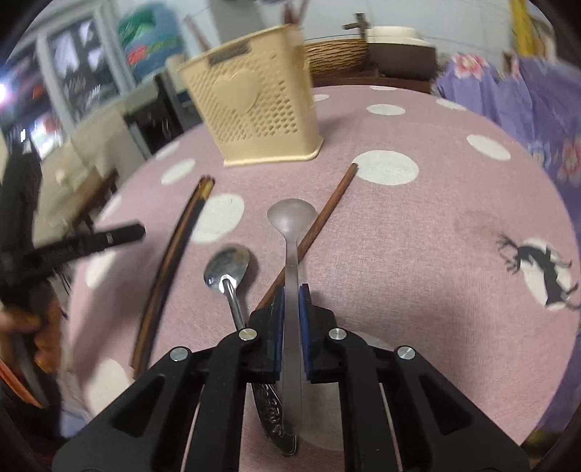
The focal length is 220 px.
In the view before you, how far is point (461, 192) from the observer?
0.163 meters

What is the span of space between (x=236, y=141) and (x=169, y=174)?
16.9 centimetres

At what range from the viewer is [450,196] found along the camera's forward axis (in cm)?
16.3

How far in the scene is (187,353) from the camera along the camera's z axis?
62mm

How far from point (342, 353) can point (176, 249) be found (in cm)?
18.1

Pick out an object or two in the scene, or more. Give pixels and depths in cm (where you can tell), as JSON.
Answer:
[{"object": "single brown chopstick", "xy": [327, 211], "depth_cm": 18.0}, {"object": "clear spoon", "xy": [291, 218]}, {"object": "steel spoon", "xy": [227, 265], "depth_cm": 15.5}]

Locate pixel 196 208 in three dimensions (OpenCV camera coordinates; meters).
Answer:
(-0.105, -0.029, 0.233)

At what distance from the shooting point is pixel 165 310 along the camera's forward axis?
0.155 m

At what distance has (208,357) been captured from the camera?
0.226 ft

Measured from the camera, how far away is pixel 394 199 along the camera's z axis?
0.583 ft

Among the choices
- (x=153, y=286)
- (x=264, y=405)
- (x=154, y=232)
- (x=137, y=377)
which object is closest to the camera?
(x=264, y=405)

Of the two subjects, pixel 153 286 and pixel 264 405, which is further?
pixel 153 286

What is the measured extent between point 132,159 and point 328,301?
1233mm

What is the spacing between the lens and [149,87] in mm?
638

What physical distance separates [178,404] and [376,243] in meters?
0.150

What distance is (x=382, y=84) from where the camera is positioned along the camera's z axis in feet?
1.855

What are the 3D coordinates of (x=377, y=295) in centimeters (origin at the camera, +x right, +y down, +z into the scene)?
(5.3, 3.8, 12.7)
